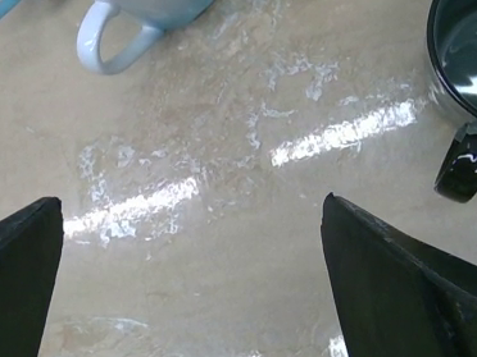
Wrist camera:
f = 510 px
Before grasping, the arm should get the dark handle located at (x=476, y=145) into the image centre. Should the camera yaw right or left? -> right
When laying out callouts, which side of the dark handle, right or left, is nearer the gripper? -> left
